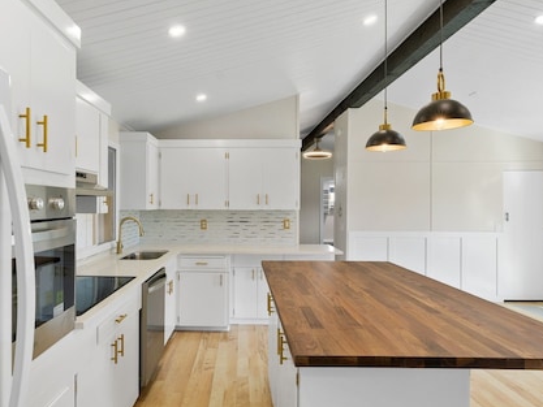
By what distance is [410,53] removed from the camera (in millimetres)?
3804

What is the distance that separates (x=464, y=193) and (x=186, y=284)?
13.6ft

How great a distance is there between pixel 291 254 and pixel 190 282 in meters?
1.14

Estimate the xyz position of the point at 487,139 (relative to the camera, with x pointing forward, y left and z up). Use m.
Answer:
(5.70, -3.08, 0.91)

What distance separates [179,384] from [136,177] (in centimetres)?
218

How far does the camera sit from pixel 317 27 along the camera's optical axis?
314 cm

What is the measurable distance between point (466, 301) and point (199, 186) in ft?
10.5

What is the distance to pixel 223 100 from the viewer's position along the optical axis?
4344 mm

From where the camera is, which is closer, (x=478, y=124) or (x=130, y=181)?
(x=130, y=181)

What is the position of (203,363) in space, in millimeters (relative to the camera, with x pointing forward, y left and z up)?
(3305, 599, -1408)

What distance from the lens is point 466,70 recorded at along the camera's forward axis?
13.9 ft

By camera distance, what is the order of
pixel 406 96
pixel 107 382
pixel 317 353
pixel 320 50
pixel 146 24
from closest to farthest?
pixel 317 353, pixel 107 382, pixel 146 24, pixel 320 50, pixel 406 96

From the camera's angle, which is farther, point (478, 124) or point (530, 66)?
point (478, 124)

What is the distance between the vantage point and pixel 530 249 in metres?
5.68

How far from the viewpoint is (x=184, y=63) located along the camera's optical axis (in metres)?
3.06

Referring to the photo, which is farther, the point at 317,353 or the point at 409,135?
the point at 409,135

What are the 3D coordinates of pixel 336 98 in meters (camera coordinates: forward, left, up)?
(5.92, -0.98, 1.60)

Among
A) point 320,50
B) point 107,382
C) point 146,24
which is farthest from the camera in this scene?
point 320,50

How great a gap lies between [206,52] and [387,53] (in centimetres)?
223

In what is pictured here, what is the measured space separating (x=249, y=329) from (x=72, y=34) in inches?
136

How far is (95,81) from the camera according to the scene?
2957mm

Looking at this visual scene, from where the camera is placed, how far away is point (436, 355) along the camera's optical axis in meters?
1.16

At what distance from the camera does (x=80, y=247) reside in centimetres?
299
